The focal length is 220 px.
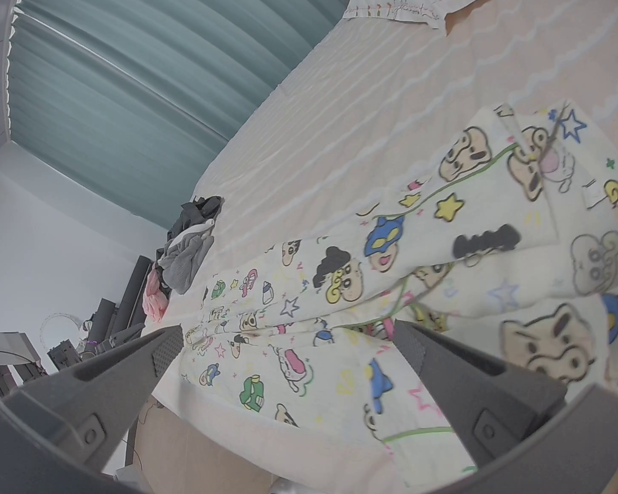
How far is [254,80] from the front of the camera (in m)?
1.202

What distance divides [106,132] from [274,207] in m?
2.117

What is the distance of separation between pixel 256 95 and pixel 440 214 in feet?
5.266

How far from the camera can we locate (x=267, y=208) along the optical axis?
440 millimetres

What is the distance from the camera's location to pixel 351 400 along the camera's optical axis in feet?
0.523

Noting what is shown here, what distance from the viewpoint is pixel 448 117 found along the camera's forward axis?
0.204 metres

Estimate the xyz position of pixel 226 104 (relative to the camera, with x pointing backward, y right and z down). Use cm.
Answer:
(-132.0, -58.5, -103.0)

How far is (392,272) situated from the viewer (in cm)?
16.5

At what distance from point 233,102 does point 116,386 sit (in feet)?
5.680

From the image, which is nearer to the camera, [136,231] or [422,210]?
[422,210]

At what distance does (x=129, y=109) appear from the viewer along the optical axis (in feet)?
3.889

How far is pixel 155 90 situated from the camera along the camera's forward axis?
3.700 ft

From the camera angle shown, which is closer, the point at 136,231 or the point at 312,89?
the point at 312,89

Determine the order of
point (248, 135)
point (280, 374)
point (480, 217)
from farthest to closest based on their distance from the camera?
point (248, 135) → point (280, 374) → point (480, 217)

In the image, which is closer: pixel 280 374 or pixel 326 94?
pixel 280 374

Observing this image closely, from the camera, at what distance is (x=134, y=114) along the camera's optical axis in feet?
4.018

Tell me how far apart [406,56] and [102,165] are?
261.9cm

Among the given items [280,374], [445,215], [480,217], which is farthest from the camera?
[280,374]

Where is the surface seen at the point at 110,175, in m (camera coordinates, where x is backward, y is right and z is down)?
(-1.655, -2.051, -0.698)

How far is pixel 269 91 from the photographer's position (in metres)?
1.277

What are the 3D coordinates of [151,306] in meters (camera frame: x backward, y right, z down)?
(-0.687, -0.571, 0.235)

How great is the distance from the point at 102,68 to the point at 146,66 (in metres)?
0.405

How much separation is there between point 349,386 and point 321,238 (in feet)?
0.513
